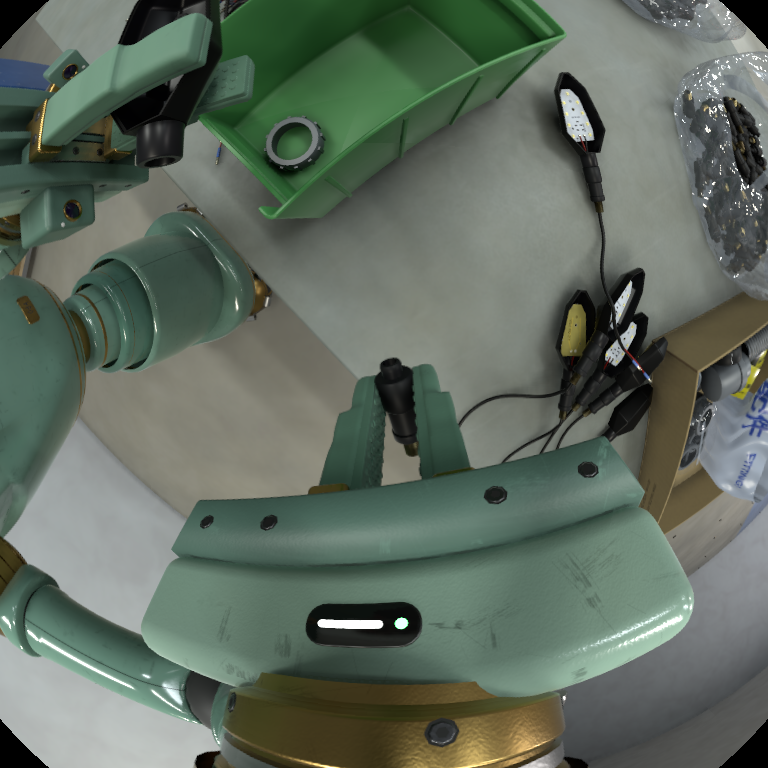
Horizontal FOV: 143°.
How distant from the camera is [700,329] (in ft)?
0.825

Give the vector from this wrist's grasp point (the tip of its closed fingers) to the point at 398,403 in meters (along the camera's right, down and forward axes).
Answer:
(-0.001, 0.007, -0.014)

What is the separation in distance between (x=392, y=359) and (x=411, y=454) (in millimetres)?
54

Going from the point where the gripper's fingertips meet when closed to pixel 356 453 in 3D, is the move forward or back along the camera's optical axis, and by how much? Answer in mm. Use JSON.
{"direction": "back", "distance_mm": 53}

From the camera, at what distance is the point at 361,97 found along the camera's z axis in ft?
0.631

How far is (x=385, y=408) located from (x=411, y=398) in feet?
0.044

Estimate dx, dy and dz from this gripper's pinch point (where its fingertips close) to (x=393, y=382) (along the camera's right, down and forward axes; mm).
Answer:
(-3, -3, -18)

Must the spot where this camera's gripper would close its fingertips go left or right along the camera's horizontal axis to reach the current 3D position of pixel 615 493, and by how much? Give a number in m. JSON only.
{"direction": "right", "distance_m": 0.037}

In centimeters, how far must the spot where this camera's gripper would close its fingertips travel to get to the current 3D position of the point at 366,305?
16.6

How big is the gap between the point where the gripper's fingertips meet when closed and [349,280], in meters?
0.171

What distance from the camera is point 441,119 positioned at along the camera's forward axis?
0.576 ft

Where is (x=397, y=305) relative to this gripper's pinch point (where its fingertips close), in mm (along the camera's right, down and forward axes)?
(6, -79, 143)

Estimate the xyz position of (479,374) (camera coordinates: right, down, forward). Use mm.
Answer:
(106, -10, 329)

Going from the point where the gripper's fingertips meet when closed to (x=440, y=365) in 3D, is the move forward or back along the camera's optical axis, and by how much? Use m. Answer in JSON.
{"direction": "forward", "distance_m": 0.172}

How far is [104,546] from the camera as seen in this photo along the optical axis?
3.706ft

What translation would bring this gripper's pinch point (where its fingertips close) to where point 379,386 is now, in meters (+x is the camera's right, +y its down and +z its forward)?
(-0.009, -0.001, -0.016)

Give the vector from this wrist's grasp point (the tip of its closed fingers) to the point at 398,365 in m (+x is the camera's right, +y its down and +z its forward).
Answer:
(-0.001, -0.010, -0.017)

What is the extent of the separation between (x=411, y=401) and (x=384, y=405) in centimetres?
1.3

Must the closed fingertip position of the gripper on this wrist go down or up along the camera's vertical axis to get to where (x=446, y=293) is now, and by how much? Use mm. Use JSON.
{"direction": "up", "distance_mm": 90}

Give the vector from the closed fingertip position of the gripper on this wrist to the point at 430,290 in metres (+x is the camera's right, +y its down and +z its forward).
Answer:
(0.038, -0.093, 0.134)
